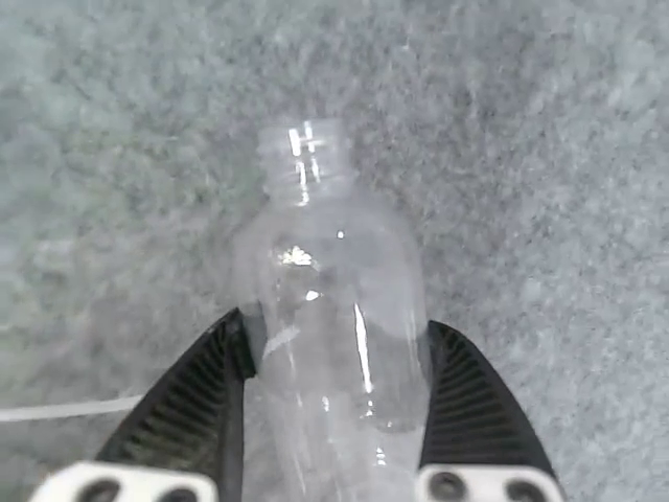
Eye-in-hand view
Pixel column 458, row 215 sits 16.7 cm from the camera.
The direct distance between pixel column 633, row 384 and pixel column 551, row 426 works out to 4.3 cm.
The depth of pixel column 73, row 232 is 13.3 cm.
